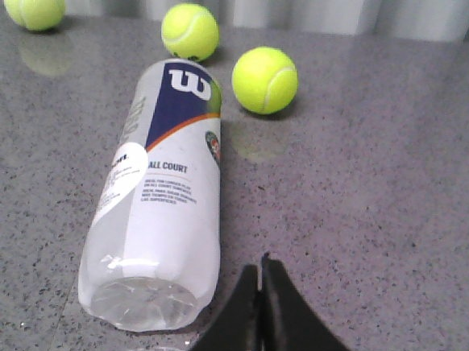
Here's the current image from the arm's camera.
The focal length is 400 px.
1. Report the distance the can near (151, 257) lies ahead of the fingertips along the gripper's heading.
7.2 cm
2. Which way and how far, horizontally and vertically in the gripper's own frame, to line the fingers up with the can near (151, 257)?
left: 5.5 cm; down: 3.1 cm
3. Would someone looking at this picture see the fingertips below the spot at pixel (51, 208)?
yes
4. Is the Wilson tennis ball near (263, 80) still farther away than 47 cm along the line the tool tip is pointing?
no
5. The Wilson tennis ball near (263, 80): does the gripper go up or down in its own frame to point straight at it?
up
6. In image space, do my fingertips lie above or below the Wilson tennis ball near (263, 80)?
below
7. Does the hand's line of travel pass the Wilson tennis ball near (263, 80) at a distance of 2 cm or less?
no
